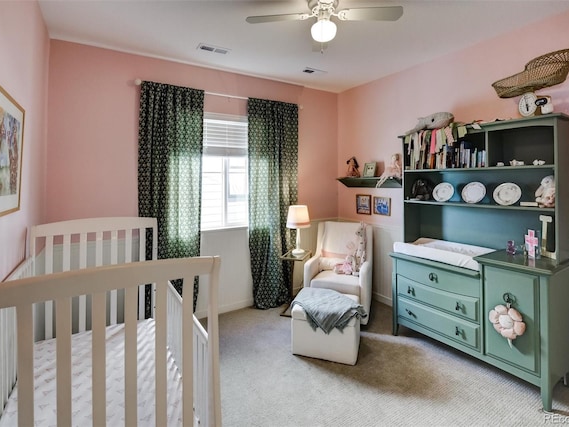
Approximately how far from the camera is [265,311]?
11.6 feet

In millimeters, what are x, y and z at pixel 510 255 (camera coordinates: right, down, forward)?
(1613, 299, 2297)

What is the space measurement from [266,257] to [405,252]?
1525mm

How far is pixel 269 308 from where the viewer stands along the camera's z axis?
3602mm

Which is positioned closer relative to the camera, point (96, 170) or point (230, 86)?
point (96, 170)

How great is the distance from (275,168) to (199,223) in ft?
3.43

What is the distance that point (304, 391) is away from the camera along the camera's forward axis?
2161 millimetres

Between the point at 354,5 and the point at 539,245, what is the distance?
2.07m

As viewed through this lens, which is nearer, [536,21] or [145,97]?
[536,21]

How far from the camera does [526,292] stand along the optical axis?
202cm

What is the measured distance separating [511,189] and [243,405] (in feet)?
7.92

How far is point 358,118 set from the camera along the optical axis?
395 centimetres

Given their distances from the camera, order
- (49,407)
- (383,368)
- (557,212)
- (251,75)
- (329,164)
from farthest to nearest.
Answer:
(329,164), (251,75), (383,368), (557,212), (49,407)

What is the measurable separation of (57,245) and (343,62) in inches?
118

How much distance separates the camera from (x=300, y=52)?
2.92 m

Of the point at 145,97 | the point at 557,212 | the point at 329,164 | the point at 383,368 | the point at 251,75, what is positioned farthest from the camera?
the point at 329,164

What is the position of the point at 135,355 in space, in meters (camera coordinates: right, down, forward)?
(-0.44, 0.42, 0.97)

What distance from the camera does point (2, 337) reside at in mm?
1443

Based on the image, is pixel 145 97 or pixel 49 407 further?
pixel 145 97

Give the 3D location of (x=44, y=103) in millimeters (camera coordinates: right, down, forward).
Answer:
(-1851, -850, 2525)

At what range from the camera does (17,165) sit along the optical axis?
66.7 inches

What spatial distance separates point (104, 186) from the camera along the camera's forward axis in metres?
2.84

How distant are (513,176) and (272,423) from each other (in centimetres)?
247
